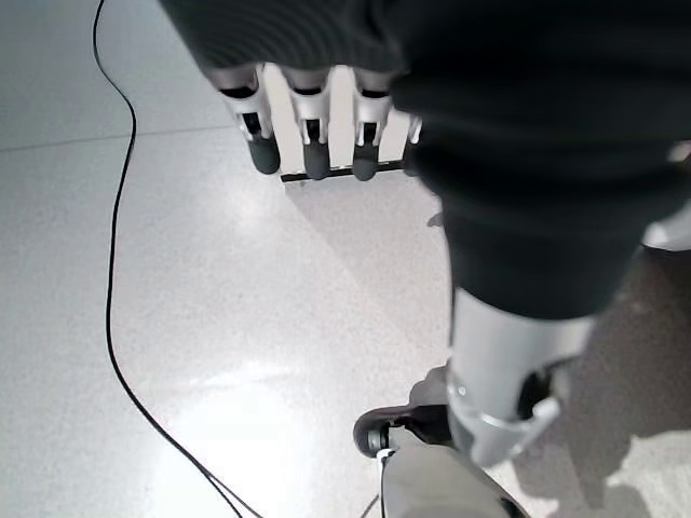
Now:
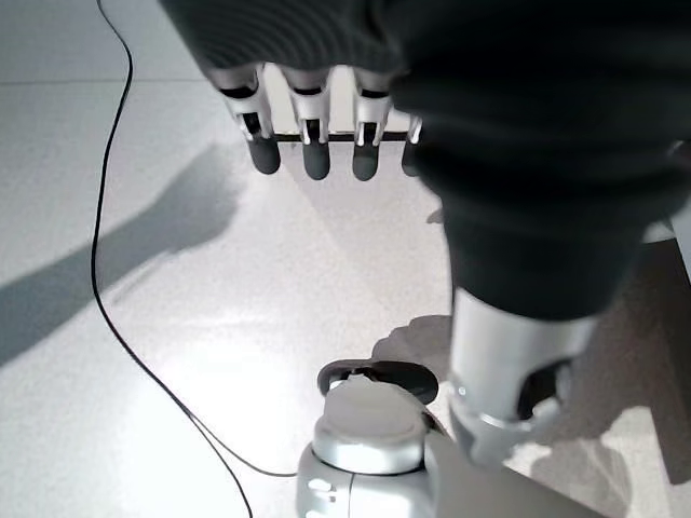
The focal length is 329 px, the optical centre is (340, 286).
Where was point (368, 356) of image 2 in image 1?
[405, 402]
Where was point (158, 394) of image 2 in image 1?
[184, 465]
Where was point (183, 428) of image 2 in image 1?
[209, 499]
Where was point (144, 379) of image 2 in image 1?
[168, 449]
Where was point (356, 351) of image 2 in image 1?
[391, 397]
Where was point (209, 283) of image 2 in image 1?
[229, 336]
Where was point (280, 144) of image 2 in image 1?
[288, 182]
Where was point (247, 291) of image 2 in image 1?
[269, 342]
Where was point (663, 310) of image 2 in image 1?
out of view
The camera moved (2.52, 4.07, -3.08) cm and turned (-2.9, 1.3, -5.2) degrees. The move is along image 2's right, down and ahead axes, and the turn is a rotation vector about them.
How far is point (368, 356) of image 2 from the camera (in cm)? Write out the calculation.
In image 1: (405, 402)
Lens distortion: small
Corrected for the turn = (405, 402) rotated by (2.9, -1.3, 5.2) degrees = (386, 388)
Disparity in y = 388 - 356 = 32 px
Pixels from centre = 388 - 286 = 102 px
Depth = (focal length · move down - pixels from centre · move ahead) / disparity = (329 · 4.07 - 102 · (-3.08)) / 32 = (1339.03 - (-314.16)) / 32 = 1653.19 / 32 = 51.7 cm
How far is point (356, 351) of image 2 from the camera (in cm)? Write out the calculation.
In image 1: (391, 397)
Lens distortion: small
Corrected for the turn = (391, 397) rotated by (2.9, -1.3, 5.2) degrees = (373, 382)
Disparity in y = 382 - 351 = 31 px
Pixels from centre = 382 - 286 = 96 px
Depth = (focal length · move down - pixels from centre · move ahead) / disparity = (329 · 4.07 - 96 · (-3.08)) / 31 = (1339.03 - (-295.68)) / 31 = 1634.71 / 31 = 52.7 cm
